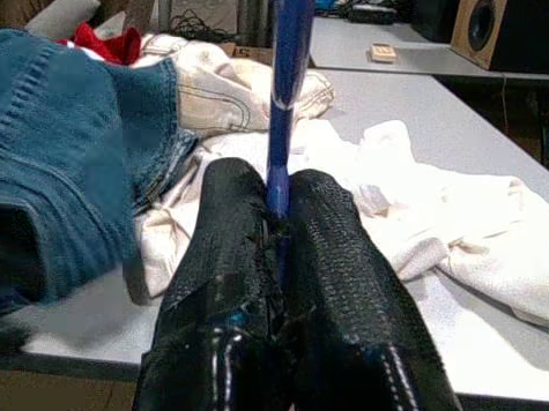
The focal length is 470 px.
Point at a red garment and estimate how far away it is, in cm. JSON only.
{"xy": [121, 50], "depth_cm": 53.0}
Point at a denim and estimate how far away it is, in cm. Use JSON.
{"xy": [57, 135], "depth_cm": 25.6}
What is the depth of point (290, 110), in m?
0.08
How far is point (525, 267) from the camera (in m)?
0.30
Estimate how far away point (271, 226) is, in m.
0.08
